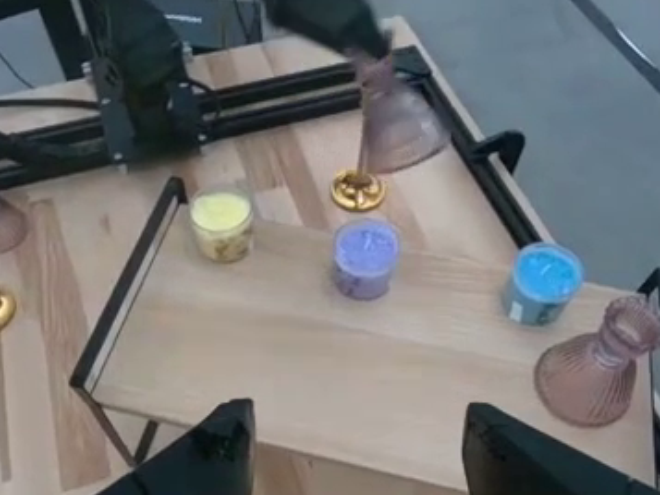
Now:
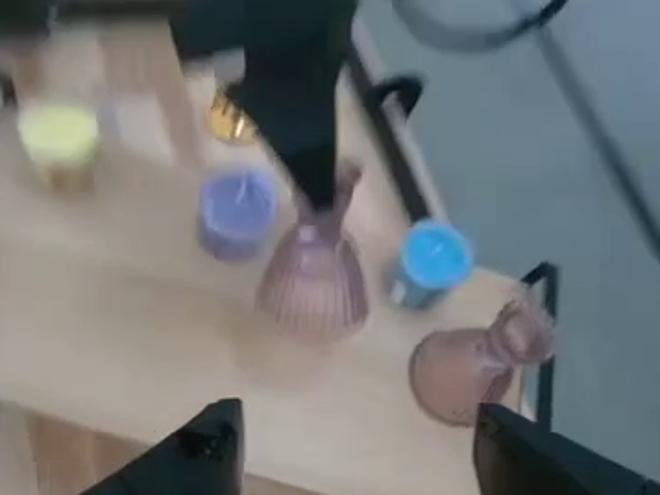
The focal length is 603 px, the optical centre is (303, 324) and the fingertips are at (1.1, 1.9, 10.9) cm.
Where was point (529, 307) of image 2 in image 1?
[636, 302]
